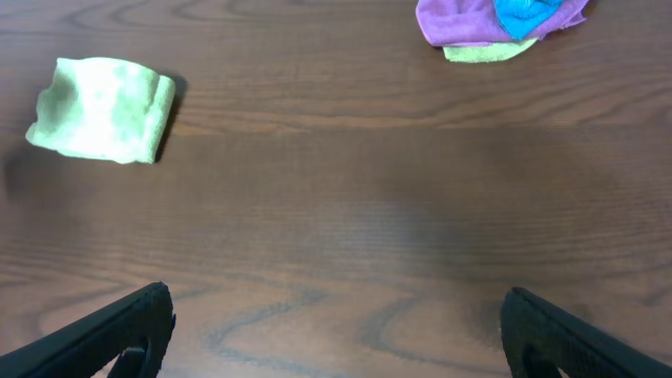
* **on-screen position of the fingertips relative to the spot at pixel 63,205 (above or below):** below
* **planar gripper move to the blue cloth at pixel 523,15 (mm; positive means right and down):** [+200, -89]
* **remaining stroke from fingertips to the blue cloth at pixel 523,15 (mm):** 332
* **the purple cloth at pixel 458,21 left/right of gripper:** right
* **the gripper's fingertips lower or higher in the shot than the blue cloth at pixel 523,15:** lower
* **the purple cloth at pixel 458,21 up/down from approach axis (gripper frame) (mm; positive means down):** -83
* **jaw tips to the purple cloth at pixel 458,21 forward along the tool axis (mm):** 360
